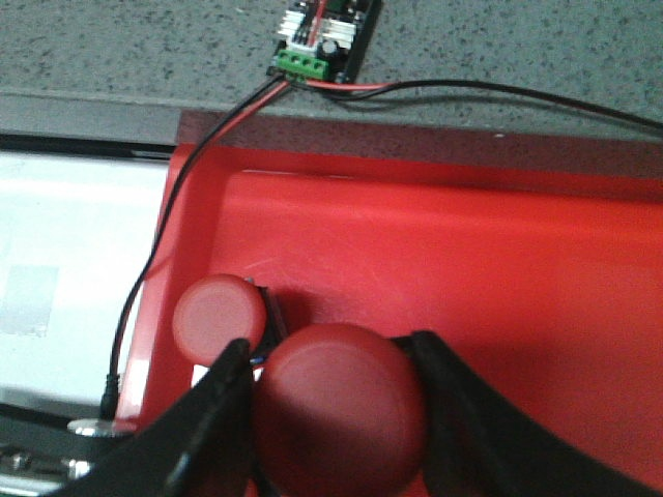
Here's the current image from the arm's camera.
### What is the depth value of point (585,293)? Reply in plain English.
10.8 in from the camera.

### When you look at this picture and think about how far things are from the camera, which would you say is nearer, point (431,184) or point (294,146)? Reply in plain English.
point (294,146)

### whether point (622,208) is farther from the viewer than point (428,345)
Yes

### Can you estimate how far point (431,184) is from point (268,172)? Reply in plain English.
I'd say 3.8 in.

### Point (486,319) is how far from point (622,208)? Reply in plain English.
That's roughly 3.9 in.

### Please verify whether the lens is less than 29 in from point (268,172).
Yes

